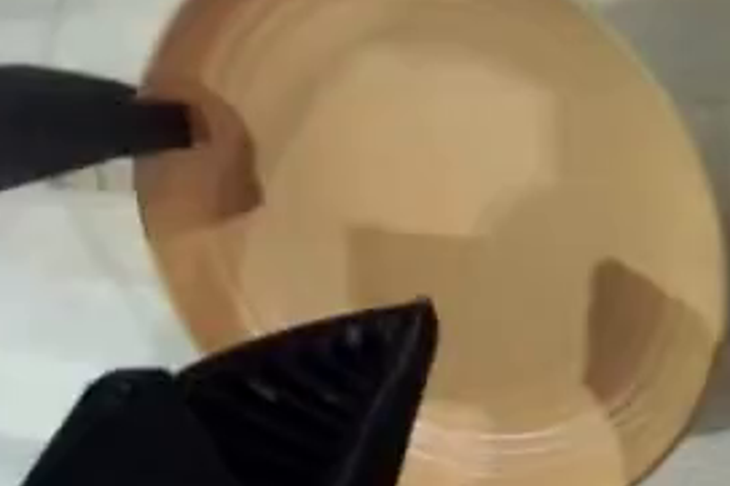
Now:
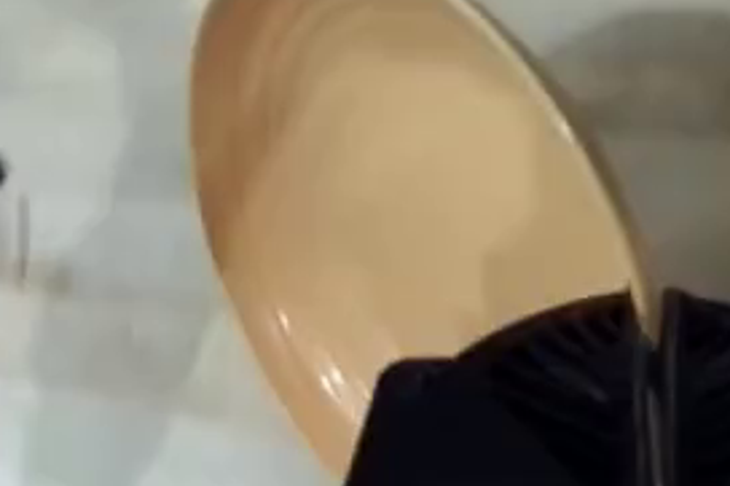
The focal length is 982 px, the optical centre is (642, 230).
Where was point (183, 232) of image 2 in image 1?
hidden
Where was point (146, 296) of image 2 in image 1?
hidden
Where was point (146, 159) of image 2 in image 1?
hidden
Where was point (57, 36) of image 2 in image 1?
out of view
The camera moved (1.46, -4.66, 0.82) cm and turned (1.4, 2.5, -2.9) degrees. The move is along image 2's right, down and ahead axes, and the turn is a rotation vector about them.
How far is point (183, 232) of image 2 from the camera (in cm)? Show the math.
Same point in image 1: hidden, so can't triangulate
Estimated depth ≈ 45.4 cm
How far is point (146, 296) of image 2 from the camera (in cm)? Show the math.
Same point in image 1: hidden, so can't triangulate
Estimated depth ≈ 46.1 cm
